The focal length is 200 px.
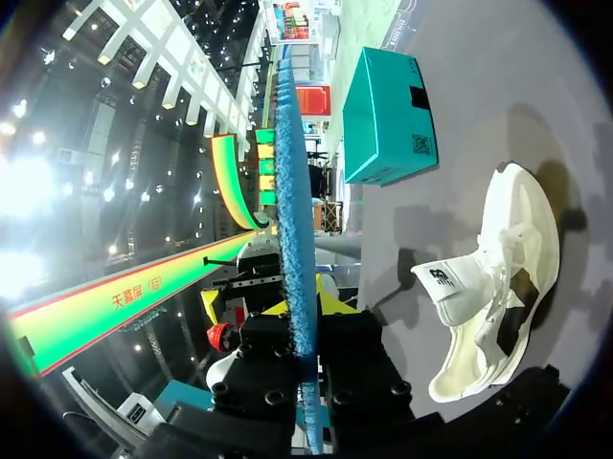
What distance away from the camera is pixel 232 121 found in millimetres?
7459

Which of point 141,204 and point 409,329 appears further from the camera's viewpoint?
point 141,204

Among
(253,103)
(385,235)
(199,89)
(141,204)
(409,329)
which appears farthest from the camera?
(253,103)

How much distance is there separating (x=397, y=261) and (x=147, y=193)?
20.262 ft

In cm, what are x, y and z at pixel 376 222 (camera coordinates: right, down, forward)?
(25.6, 1.0, 76.0)

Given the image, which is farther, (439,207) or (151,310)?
(151,310)

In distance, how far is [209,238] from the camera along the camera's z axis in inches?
291.80

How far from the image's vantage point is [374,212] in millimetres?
791

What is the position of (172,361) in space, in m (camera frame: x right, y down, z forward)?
(-4.766, 4.923, 4.469)

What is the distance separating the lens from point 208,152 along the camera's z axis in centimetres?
686.0

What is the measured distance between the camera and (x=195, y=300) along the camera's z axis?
6.367 metres

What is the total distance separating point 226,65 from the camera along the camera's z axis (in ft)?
20.986

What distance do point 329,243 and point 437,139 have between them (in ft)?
10.715

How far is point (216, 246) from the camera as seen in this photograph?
24.434 ft

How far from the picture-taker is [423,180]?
413mm

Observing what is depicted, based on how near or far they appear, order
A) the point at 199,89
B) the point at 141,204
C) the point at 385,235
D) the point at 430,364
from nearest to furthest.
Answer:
1. the point at 430,364
2. the point at 385,235
3. the point at 141,204
4. the point at 199,89

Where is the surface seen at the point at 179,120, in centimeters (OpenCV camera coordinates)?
(-430.1, -324.7, 506.2)

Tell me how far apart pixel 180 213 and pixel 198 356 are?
575.1cm

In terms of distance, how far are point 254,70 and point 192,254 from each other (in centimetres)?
828.0

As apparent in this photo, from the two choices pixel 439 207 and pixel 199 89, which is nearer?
pixel 439 207

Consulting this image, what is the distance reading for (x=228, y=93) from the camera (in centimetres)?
678.9

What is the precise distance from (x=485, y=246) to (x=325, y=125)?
8.263 m

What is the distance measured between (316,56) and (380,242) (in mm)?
8341
